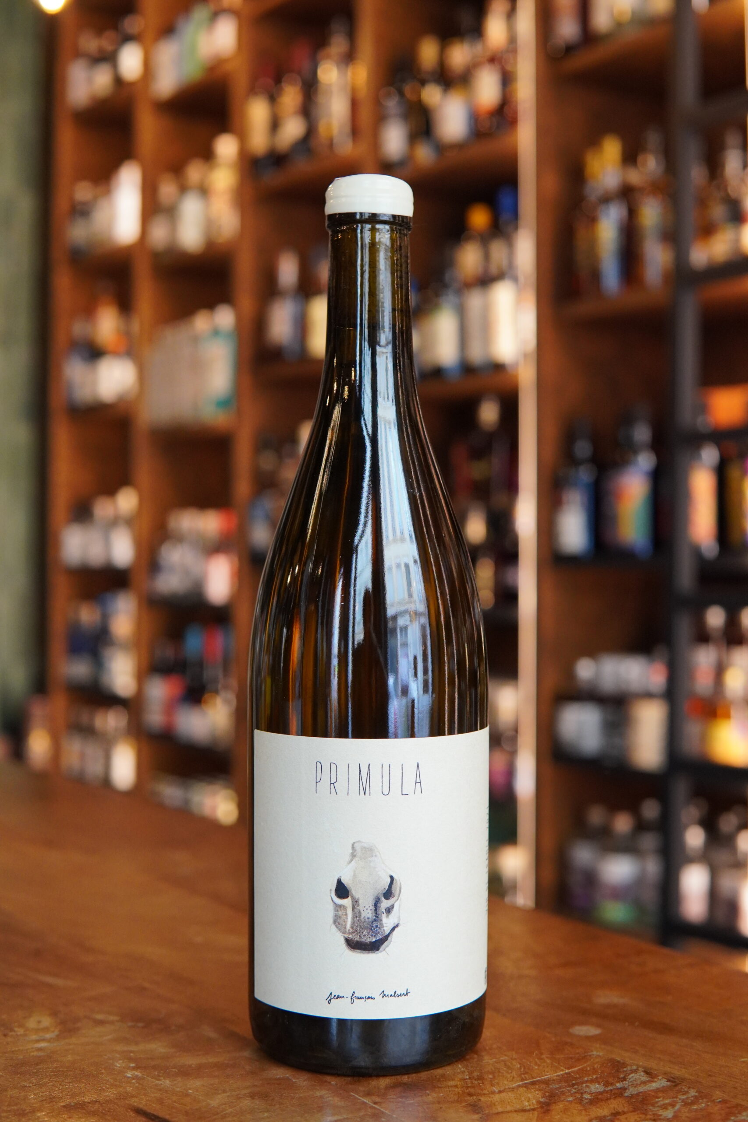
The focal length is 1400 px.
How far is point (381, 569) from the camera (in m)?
0.446
